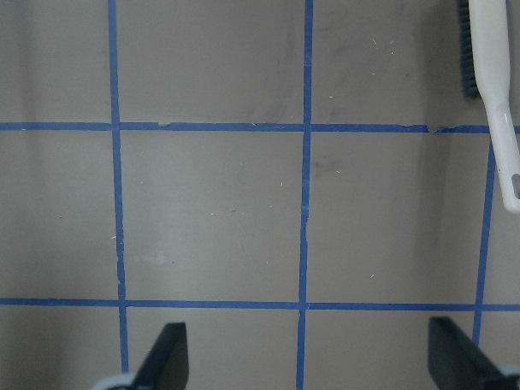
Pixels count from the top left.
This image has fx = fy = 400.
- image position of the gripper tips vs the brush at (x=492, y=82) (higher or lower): lower
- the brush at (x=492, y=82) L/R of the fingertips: right
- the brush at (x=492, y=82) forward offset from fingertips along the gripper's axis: 29.9 centimeters
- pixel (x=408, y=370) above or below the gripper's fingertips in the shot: below
